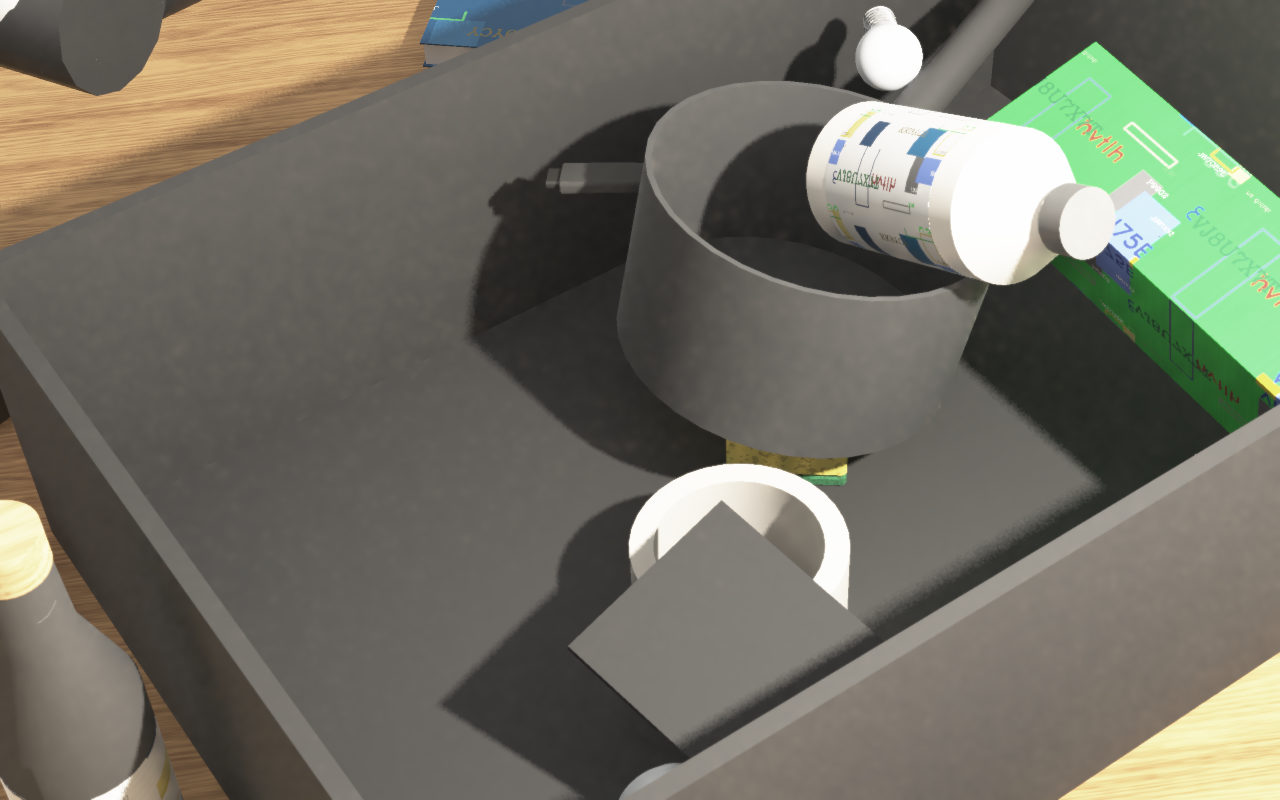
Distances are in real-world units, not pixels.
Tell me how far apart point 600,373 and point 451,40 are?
0.292 metres

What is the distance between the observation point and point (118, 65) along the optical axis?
1.029 m

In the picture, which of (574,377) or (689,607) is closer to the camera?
(689,607)

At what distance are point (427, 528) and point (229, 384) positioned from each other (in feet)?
0.394

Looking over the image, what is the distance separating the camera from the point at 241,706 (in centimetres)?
77.1

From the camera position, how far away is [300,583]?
0.985m

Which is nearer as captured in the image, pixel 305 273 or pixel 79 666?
pixel 79 666

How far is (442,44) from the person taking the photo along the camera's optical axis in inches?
49.70

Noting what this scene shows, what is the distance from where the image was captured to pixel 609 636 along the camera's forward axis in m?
0.859

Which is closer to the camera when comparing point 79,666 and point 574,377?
point 79,666

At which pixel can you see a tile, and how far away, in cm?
(719, 634), 86.5 cm

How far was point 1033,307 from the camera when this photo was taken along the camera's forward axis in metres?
1.099

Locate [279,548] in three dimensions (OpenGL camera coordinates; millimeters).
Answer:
(-172, -71, -1001)

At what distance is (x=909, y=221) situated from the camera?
906mm

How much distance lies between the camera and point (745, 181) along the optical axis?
3.461 ft

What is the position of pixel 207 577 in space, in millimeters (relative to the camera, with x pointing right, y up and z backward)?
(-204, -84, -990)

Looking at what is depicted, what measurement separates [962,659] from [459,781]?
251 millimetres

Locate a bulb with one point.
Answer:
(887, 51)

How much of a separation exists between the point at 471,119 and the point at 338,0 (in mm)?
359
